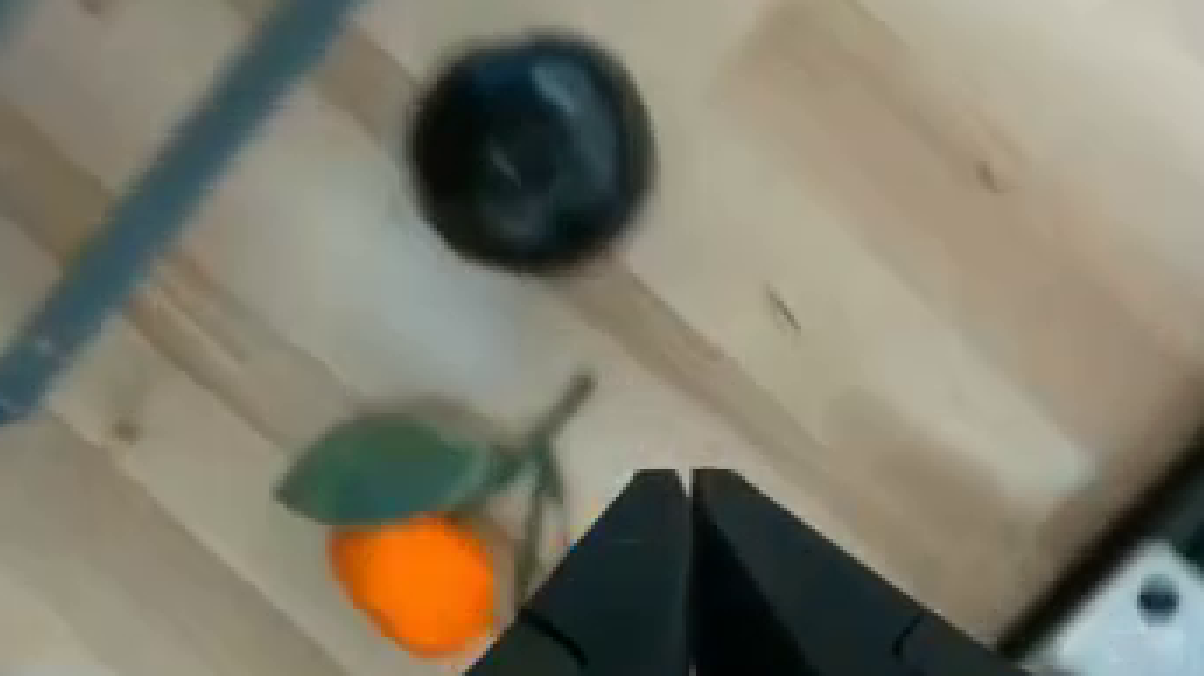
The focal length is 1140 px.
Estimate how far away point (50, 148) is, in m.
0.298
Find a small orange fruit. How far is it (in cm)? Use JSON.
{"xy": [414, 569], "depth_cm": 26.6}
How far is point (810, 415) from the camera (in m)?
0.294
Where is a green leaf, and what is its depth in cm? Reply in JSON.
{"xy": [390, 467], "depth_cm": 27.1}
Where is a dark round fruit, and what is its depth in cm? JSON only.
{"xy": [530, 127], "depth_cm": 24.5}
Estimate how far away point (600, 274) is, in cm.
29.3
